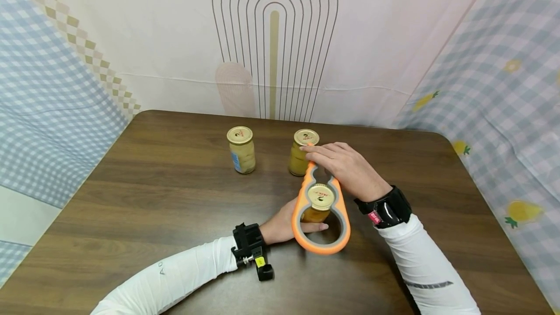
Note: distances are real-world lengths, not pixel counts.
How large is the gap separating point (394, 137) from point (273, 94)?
40.7 cm

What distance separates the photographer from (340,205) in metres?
0.333

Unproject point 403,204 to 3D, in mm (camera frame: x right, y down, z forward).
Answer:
(200, 83, 335)

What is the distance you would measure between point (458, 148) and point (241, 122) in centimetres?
65.7

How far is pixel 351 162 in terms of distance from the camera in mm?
364

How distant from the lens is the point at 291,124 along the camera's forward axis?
2.211 feet

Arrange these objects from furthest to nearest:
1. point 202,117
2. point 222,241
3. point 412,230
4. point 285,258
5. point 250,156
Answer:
point 202,117 > point 250,156 > point 285,258 > point 222,241 > point 412,230

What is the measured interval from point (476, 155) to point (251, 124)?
0.633 metres

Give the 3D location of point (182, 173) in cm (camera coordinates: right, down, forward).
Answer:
(-24.7, 4.5, 53.8)

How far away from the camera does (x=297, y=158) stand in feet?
1.618

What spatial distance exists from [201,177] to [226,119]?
0.244 meters

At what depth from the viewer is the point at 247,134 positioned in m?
0.449

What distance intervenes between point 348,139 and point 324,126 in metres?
0.094

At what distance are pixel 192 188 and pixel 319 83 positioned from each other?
0.439 meters

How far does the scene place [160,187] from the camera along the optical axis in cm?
50.9

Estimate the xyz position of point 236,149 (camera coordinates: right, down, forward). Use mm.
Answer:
(-94, -21, 468)

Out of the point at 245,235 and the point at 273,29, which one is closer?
the point at 245,235

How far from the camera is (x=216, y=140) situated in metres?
0.614

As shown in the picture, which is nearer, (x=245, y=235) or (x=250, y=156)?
(x=245, y=235)

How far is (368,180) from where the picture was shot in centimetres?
35.3

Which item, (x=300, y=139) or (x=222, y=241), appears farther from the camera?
(x=300, y=139)

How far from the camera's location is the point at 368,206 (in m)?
0.351

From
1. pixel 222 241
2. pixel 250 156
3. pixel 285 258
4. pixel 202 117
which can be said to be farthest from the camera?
pixel 202 117
